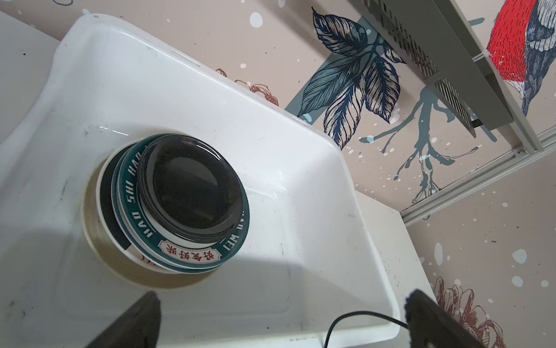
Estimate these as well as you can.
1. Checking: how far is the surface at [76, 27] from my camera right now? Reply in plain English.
The surface at [76, 27] lies at roughly 24.3 centimeters from the camera.
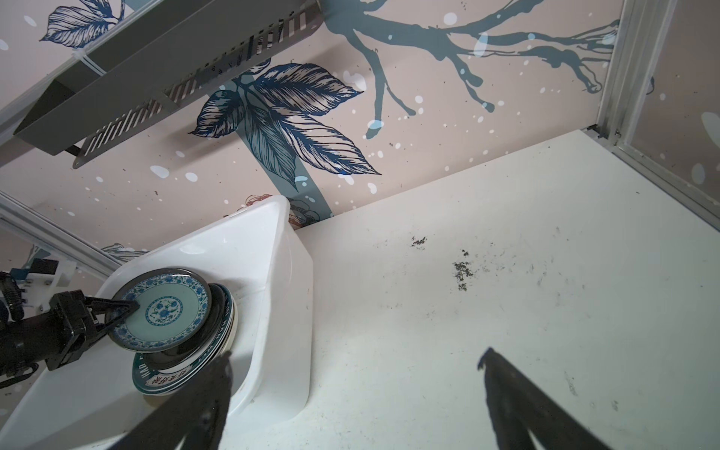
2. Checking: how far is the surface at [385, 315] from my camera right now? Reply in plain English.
The surface at [385, 315] lies at roughly 38.8 centimeters from the camera.
